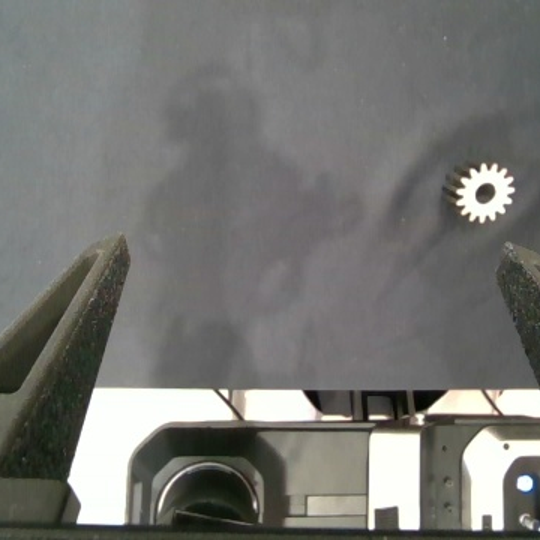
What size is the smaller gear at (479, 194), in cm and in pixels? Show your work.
Physical size: about 4.0 cm
Edge pixels: (476, 166), (483, 222)
Size in pixels = sqrt((483 - 476)^2 + (222 - 166)^2) = 56 px
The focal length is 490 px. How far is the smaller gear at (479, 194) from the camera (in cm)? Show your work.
Distance from the camera = focal length * physical size / size in pixels = 490 * 4.0 / 56 = 35.0 cm
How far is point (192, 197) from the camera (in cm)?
34.6
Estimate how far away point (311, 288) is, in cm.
37.9
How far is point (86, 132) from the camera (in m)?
0.324
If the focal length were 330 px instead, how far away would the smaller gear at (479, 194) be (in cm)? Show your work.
Distance from the camera = focal length * physical size / size in pixels = 330 * 4.0 / 56 = 23.6 cm
